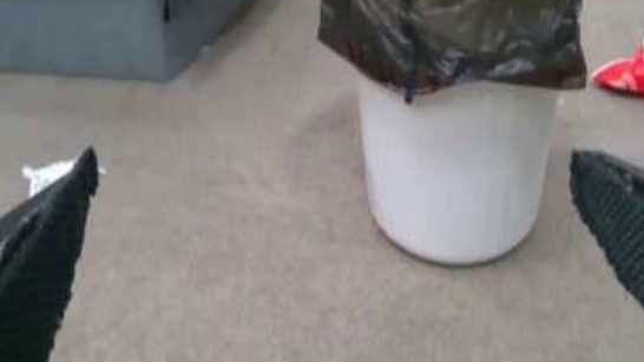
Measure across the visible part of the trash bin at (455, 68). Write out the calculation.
Physical span ≈ 22.5 cm
Opposite edges: (347, 59), (585, 80)
Apparent span = √((585 − 347)² + (80 − 59)²) = 239 px
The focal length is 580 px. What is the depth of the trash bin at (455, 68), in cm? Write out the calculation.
Depth = focal length × physical span ÷ apparent span = 580 × 22.5 ÷ 239 = 54.6 cm
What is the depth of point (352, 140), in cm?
86.5
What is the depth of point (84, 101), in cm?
108.3
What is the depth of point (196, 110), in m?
1.00
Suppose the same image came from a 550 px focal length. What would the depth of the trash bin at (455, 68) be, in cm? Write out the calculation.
Depth = focal length × physical span ÷ apparent span = 550 × 22.5 ÷ 239 = 51.8 cm
